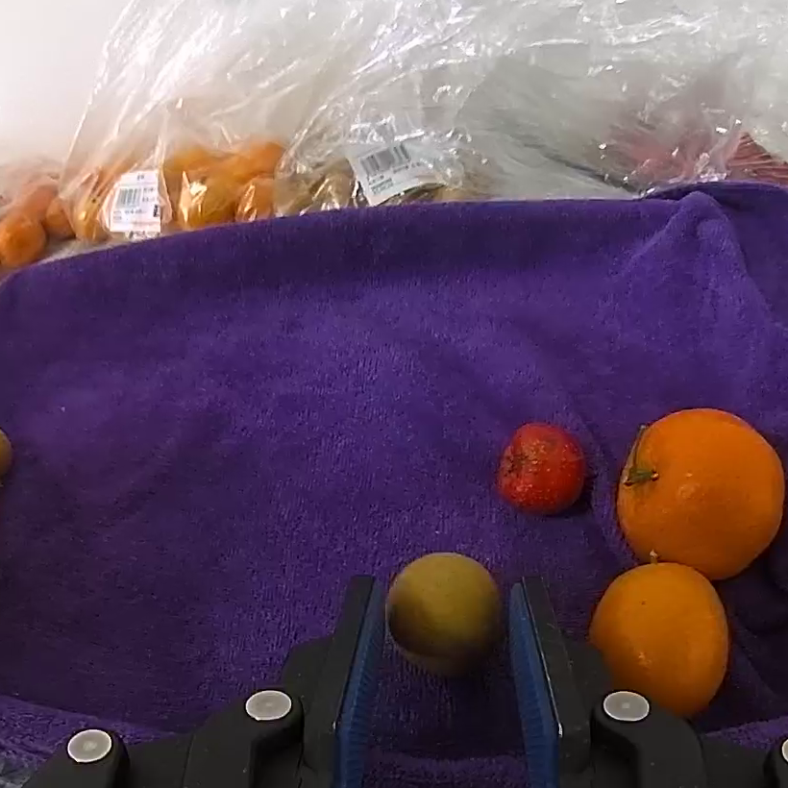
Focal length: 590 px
Question: How far should the jaws open to grab the yellow-green fruit at x=443, y=609? (Unit: cm)
Answer: Roughly 2.3 cm

Question: Tell me if the small red fruit at x=542, y=468 is wider than 5 cm.
Answer: No

Question: From the camera, how far is the yellow-green fruit at x=443, y=609? (Unit: cm)
Answer: Roughly 10.7 cm

Question: How much is the distance from the small red fruit at x=542, y=468 to the yellow-green fruit at x=443, y=609? (Unit: cm)
Answer: Roughly 5.4 cm

